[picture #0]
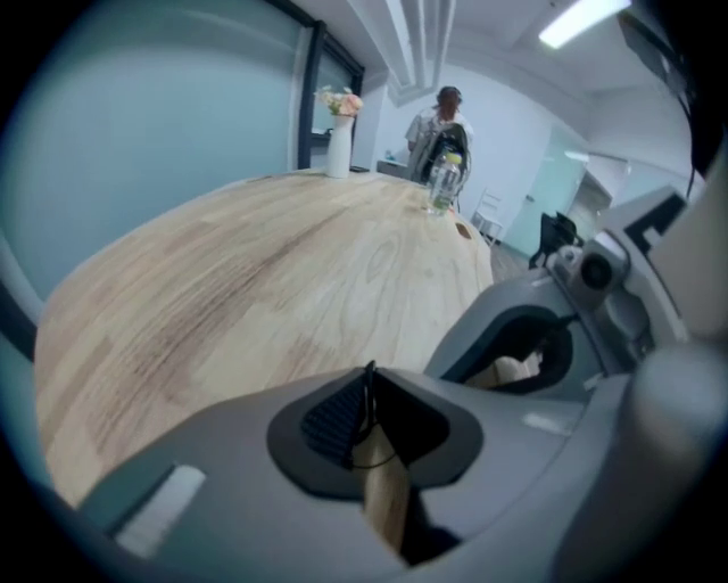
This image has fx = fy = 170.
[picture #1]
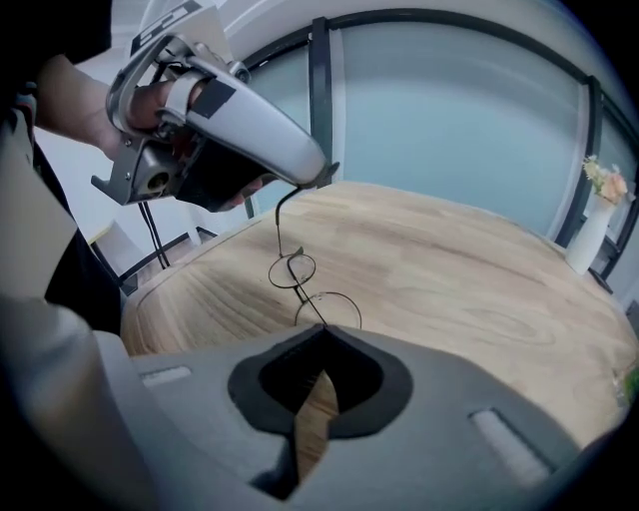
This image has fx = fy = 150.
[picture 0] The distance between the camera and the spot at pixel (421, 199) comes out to 630 mm.
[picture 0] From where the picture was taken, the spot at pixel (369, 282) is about 197 mm away.
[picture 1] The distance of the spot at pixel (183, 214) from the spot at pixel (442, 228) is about 2490 mm.
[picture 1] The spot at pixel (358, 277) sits 190 mm from the camera.
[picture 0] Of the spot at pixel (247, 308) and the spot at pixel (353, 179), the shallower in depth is the spot at pixel (247, 308).
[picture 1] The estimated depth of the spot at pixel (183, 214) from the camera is 1553 mm.
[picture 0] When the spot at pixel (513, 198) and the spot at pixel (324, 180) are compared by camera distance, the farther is the spot at pixel (513, 198).
